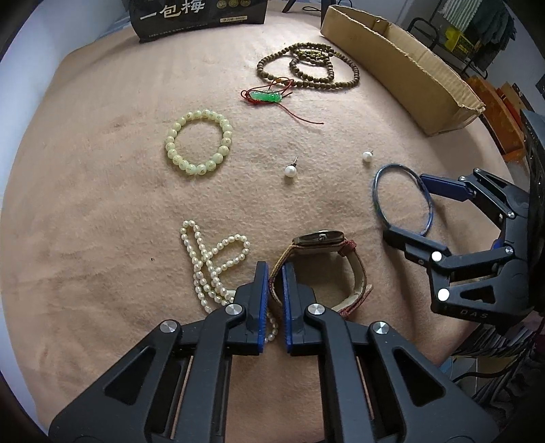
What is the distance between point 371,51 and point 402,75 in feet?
0.184

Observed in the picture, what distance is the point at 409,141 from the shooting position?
0.594 ft

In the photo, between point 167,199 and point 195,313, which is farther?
point 167,199

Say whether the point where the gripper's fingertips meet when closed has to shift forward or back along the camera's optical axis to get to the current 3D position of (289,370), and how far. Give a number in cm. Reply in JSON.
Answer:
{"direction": "back", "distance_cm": 2.3}

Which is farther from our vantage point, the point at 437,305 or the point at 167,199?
the point at 167,199

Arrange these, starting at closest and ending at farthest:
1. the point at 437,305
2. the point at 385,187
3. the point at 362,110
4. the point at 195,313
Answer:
1. the point at 437,305
2. the point at 195,313
3. the point at 385,187
4. the point at 362,110

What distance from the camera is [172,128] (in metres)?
0.153

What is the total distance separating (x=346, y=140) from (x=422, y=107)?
0.123 metres

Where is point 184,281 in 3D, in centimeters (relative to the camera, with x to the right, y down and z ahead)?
(-5.6, 4.2, 12.0)

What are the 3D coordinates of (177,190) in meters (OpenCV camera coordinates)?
(-0.068, -0.017, 0.138)

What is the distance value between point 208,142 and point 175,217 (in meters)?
0.064

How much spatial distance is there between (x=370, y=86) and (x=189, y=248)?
0.863ft

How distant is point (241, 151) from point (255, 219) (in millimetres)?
54

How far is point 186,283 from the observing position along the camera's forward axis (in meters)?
0.120

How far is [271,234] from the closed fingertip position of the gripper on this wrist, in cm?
2.2

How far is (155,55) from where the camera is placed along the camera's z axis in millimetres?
197

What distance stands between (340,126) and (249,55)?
5.97 inches

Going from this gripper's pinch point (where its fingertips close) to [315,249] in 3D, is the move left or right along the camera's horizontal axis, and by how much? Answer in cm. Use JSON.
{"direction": "right", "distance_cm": 2.5}

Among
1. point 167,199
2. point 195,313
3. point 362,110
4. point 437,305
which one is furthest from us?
point 362,110

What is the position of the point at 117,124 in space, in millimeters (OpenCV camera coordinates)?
(-154, -90, 151)

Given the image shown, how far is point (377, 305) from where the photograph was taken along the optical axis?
126mm

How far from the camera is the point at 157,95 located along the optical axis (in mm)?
167

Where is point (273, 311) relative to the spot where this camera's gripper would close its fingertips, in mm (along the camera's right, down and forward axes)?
(0, 25, -10)

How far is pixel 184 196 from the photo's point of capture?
0.137 metres

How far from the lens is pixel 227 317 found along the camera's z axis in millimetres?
70

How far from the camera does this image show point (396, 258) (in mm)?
139
